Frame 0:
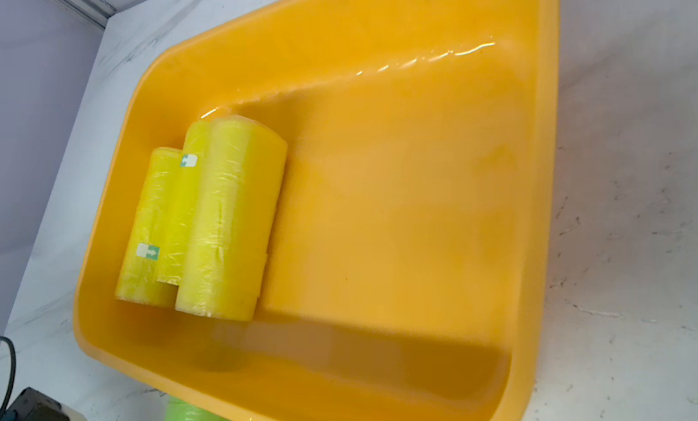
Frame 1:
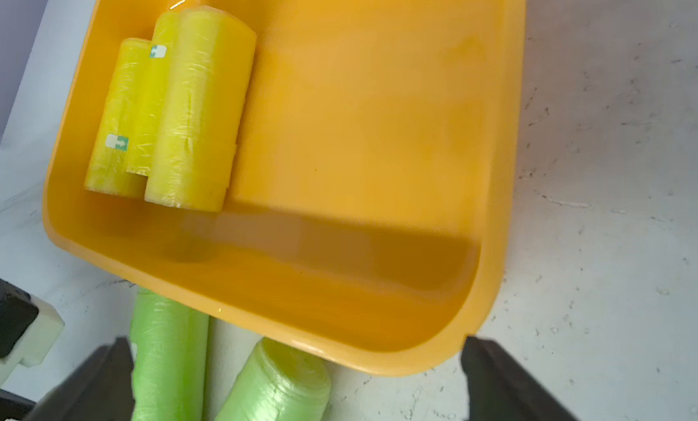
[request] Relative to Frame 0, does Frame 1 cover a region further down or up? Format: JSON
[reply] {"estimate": "down"}
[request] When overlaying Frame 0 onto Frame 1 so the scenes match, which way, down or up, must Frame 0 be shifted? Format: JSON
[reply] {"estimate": "up"}
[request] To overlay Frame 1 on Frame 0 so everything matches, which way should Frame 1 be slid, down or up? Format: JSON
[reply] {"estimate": "down"}
